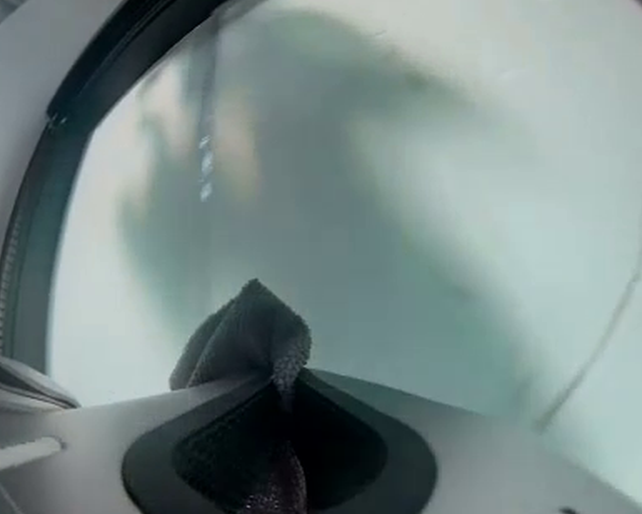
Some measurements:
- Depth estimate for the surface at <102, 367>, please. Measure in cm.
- 18.1 centimetres.
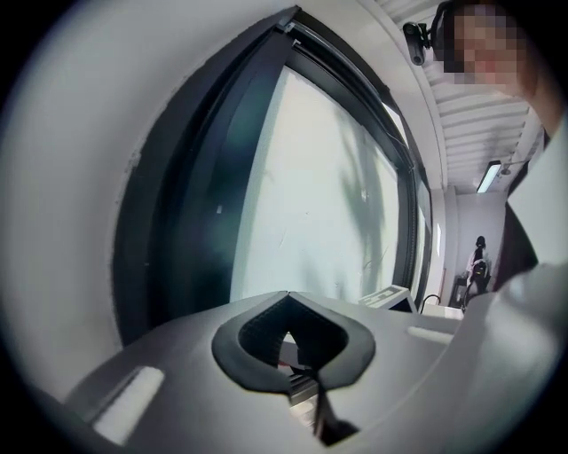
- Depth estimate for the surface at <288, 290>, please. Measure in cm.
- 24.2 centimetres.
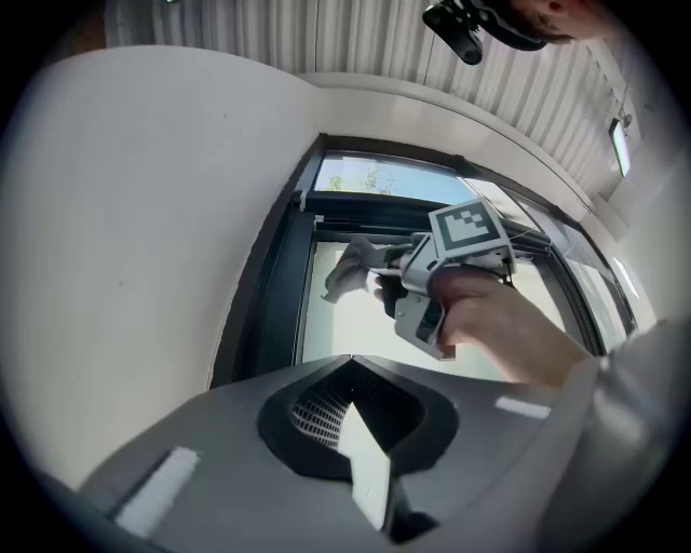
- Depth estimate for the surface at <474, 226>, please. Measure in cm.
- 12.3 centimetres.
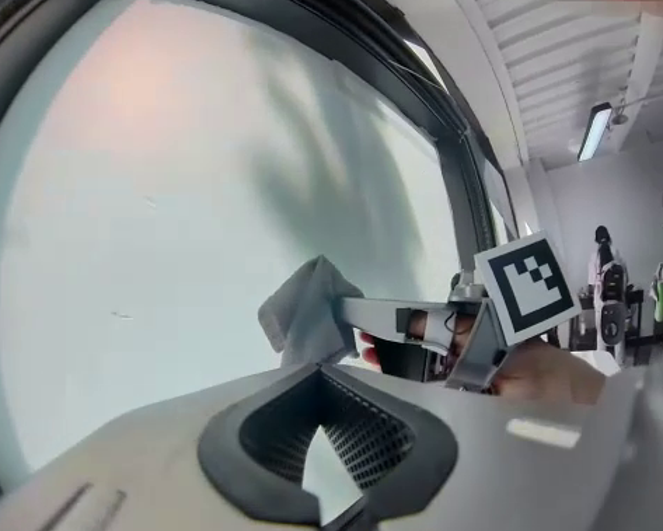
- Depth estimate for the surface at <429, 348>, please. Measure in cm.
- 15.3 centimetres.
